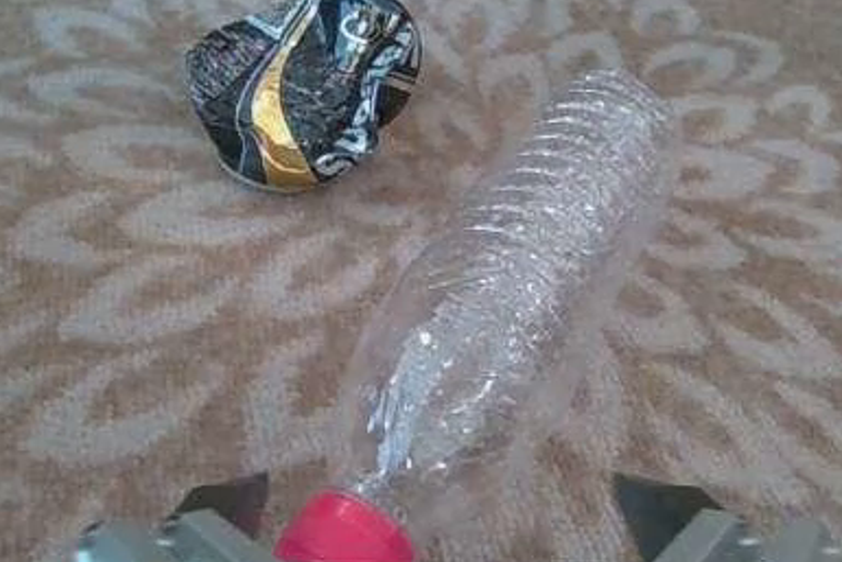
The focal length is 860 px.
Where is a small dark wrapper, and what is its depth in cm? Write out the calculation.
Location: (296, 86)
Edges: (208, 133), (418, 40)
Apparent size = √((418 - 208)² + (133 - 40)²) = 230 px
Real size ≈ 9.0 cm
Distance from the camera = focal length × real size / apparent size = 860 × 9.0 / 230 = 33.7 cm
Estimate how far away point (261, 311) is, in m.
0.298
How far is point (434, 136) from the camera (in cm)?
37.5
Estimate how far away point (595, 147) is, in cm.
28.6
